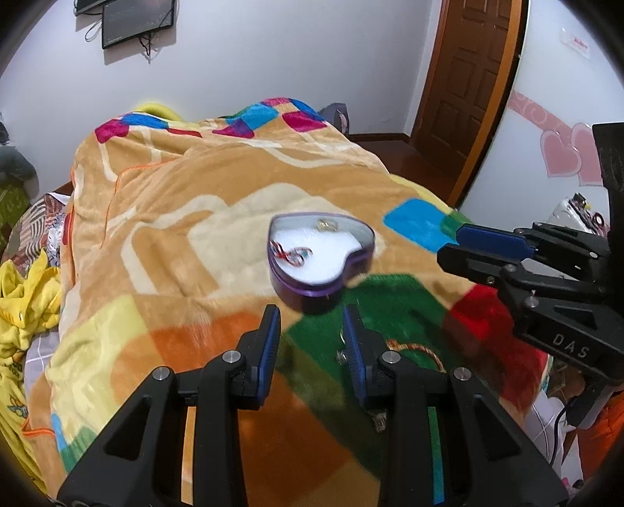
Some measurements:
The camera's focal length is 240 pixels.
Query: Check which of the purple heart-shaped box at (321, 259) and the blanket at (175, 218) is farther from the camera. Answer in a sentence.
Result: Between the purple heart-shaped box at (321, 259) and the blanket at (175, 218), the greater distance from the camera belongs to the blanket.
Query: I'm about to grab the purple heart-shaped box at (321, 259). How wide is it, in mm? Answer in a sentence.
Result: The purple heart-shaped box at (321, 259) has a width of 89 millimeters.
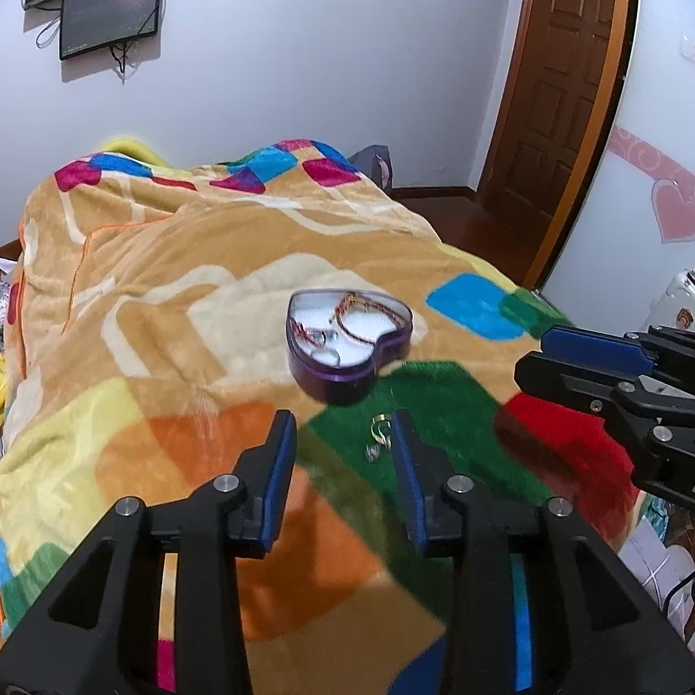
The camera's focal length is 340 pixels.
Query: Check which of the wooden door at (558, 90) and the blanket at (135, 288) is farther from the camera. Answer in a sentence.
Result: Between the wooden door at (558, 90) and the blanket at (135, 288), the greater distance from the camera belongs to the wooden door.
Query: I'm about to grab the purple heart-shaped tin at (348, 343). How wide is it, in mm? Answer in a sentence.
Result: The purple heart-shaped tin at (348, 343) has a width of 92 millimeters.
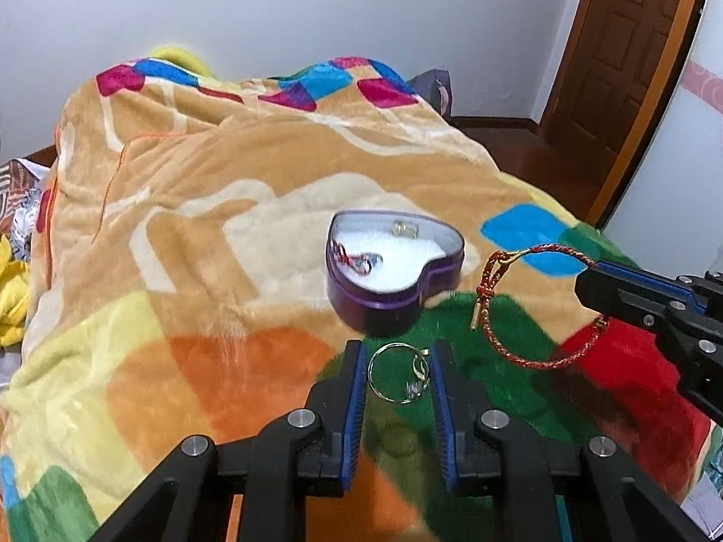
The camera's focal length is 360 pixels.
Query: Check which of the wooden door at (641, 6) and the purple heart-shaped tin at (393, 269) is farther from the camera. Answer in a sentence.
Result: Between the wooden door at (641, 6) and the purple heart-shaped tin at (393, 269), the greater distance from the camera belongs to the wooden door.
